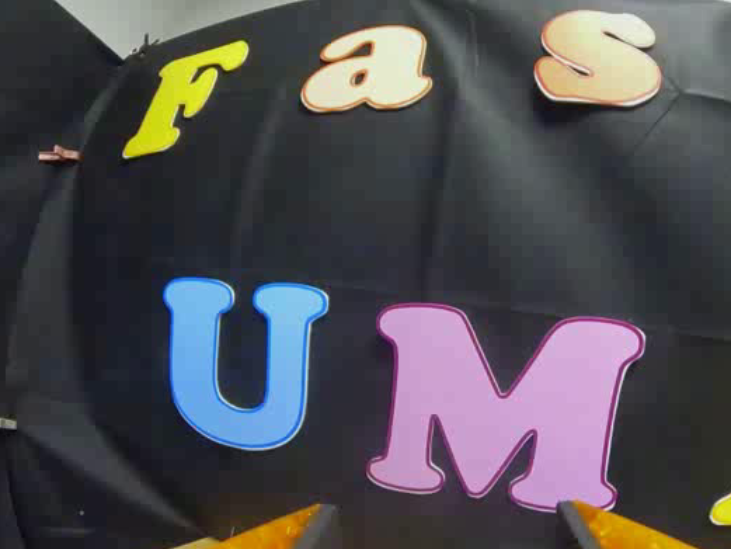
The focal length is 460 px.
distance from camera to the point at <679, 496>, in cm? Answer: 40.9 centimetres
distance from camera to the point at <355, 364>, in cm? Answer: 63.0 centimetres
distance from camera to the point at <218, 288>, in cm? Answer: 74.4 centimetres
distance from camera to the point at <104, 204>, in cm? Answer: 95.8 centimetres
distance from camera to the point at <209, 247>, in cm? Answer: 77.2 centimetres
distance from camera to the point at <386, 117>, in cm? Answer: 67.5 centimetres
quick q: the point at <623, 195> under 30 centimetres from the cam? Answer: No
